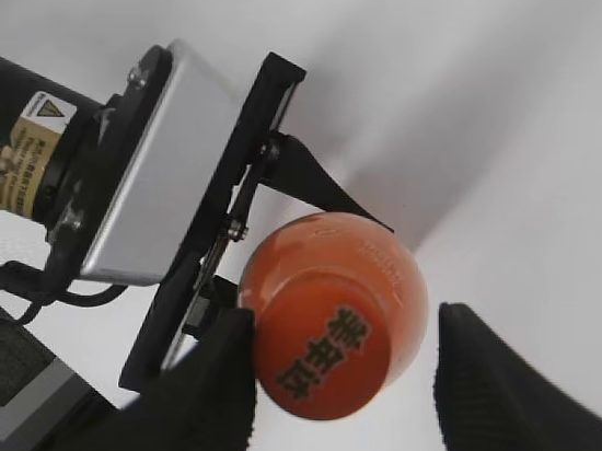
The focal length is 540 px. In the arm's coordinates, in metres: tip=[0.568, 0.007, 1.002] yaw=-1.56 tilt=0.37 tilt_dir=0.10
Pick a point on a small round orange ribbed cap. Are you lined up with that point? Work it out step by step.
Small round orange ribbed cap: pixel (331, 315)
Where the gripper would land: (347, 348)
Error right in the picture ≈ -0.004 m
Error up in the picture ≈ 0.010 m
Picture right, in the arm's axes = (cos(yaw), sin(yaw)) = (cos(-1.56), sin(-1.56)) = (0.011, -1.000)
Picture up, in the arm's axes = (-sin(yaw), cos(yaw)) = (1.000, 0.011)
Move = error right × picture right + error up × picture up = -0.004 × (0.011, -1.000) + 0.010 × (1.000, 0.011) = (0.010, 0.004) m
Target = tip + move = (0.568, 0.007) + (0.010, 0.004) = (0.578, 0.011) m
Distance to move = √(0.010² + 0.004²) = 0.011 m
Lined up (within 0.02 m)? 0.011 < 0.02, so yes
